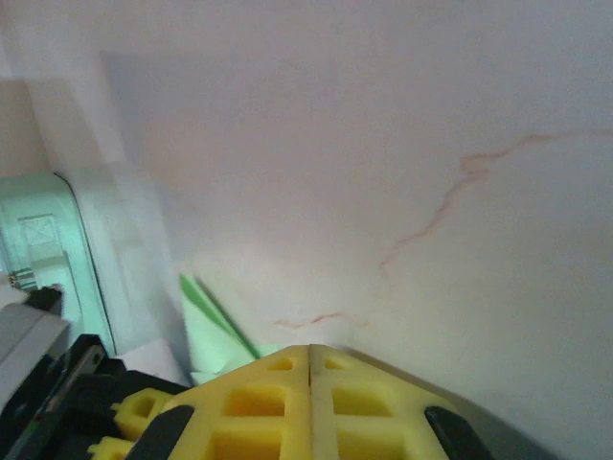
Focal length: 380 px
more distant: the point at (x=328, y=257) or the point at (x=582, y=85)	The point at (x=328, y=257).
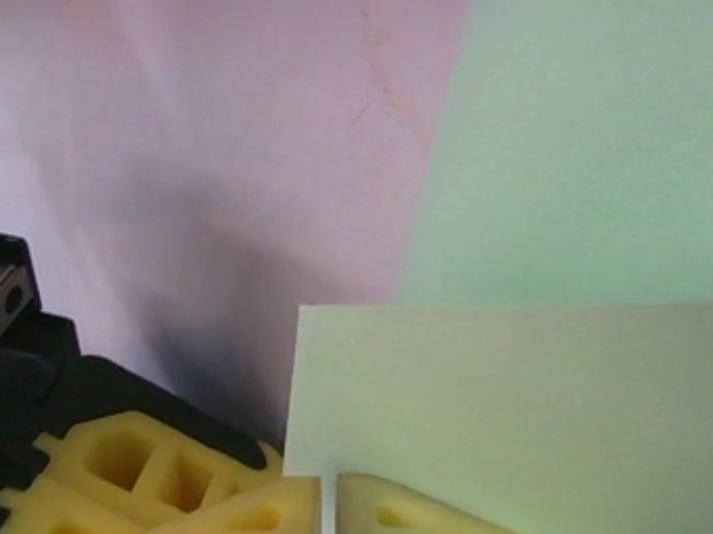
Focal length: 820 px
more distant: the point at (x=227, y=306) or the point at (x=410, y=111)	The point at (x=227, y=306).
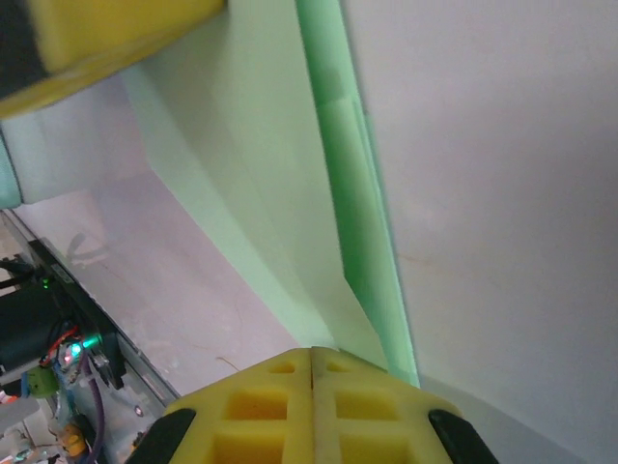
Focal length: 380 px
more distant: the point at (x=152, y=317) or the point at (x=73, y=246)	The point at (x=73, y=246).
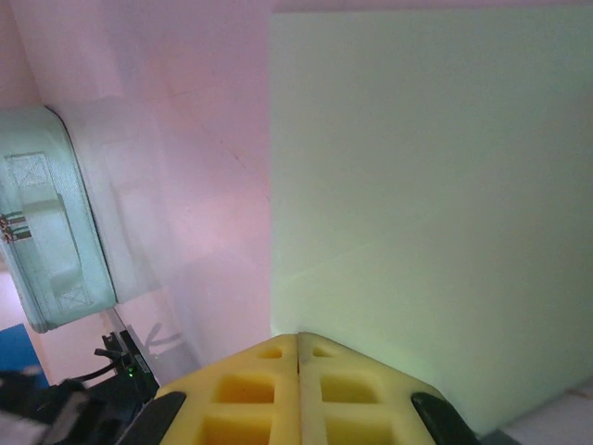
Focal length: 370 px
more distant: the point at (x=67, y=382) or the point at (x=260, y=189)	The point at (x=67, y=382).
